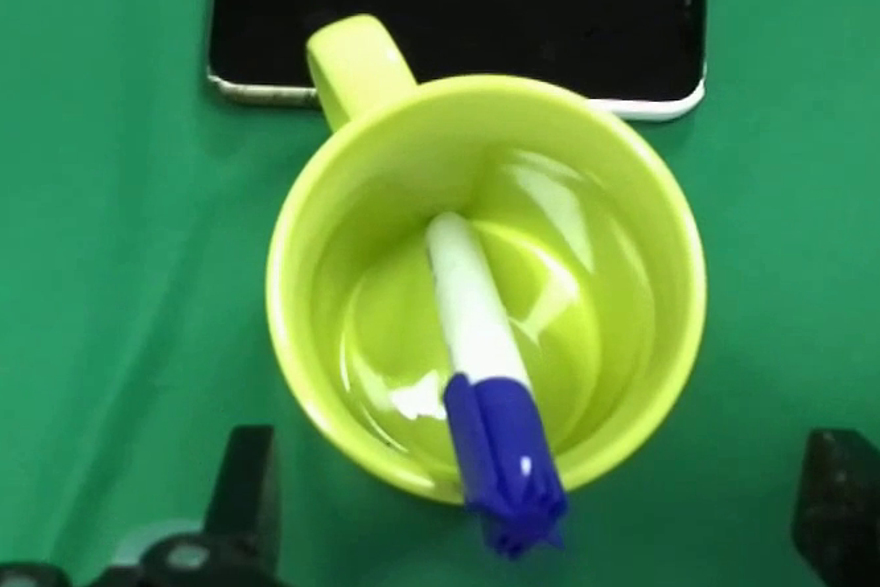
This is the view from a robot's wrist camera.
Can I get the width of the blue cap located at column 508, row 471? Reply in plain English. About 1.6 cm across.
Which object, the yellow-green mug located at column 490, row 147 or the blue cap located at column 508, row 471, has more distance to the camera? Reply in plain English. The yellow-green mug sits farther back.
